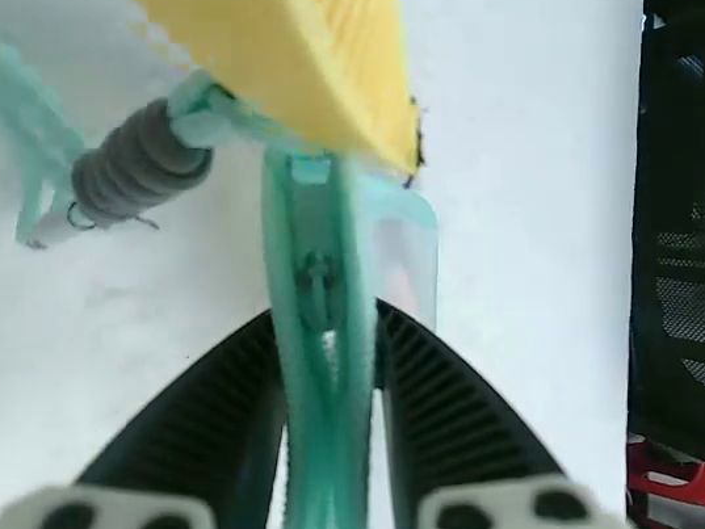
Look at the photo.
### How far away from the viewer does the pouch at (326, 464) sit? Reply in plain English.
The camera sees the pouch at (326, 464) at a depth of 0.123 m.

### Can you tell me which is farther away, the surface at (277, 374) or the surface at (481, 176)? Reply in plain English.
Ranking the surface at (277, 374) and the surface at (481, 176) by depth, the farther comes out as the surface at (481, 176).

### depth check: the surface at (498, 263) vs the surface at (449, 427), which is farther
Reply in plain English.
Between the surface at (498, 263) and the surface at (449, 427), the one lying at greater depth is the surface at (498, 263).

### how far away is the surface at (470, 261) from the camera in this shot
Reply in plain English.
From the look of it, the surface at (470, 261) is 0.334 m from the camera.

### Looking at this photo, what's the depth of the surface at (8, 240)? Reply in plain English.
From the lens, the surface at (8, 240) is about 0.187 m away.

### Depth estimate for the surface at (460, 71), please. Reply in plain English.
The surface at (460, 71) lies at roughly 0.323 m from the camera.

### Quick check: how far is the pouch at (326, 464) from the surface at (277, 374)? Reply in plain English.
In the real scene, the pouch at (326, 464) and the surface at (277, 374) are separated by 0.022 m, point to point.

